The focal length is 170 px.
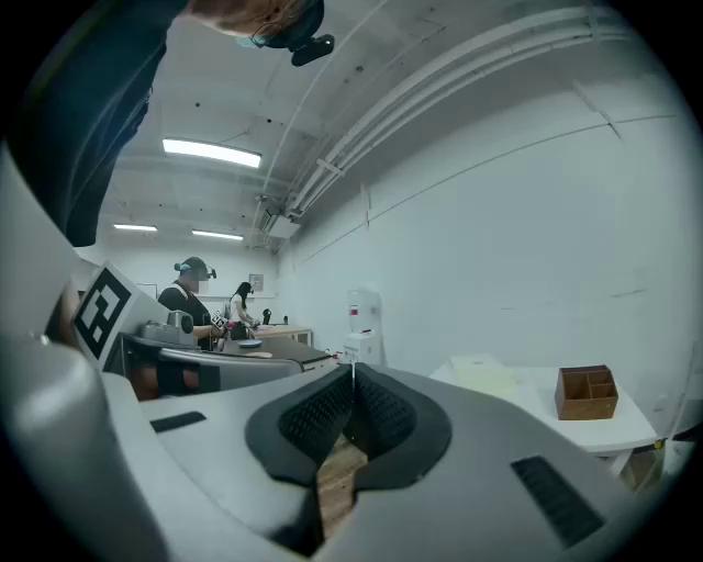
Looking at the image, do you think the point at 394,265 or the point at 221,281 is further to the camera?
the point at 221,281

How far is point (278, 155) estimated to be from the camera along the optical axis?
87.54 inches

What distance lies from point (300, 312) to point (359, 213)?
2.501 meters

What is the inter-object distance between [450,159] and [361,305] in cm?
160.5

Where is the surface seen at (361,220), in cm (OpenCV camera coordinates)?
(12.2, -79.0, 204.0)

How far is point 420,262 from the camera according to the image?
55.18 inches

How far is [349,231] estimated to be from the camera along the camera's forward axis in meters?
2.233

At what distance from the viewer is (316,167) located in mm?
2351

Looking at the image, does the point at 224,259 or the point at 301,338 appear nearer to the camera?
the point at 301,338

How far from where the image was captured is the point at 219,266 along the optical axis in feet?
13.719

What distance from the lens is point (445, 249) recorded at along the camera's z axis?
4.005ft

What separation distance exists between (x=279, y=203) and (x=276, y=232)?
64.9cm

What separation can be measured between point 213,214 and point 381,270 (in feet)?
14.446

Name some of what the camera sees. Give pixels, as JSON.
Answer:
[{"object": "pale slab", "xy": [480, 373]}]

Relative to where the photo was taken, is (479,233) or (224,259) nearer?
(479,233)

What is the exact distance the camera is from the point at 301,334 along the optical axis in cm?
318.4

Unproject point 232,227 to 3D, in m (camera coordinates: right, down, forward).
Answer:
(-3.403, -1.537, 3.983)

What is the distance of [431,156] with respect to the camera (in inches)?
50.34
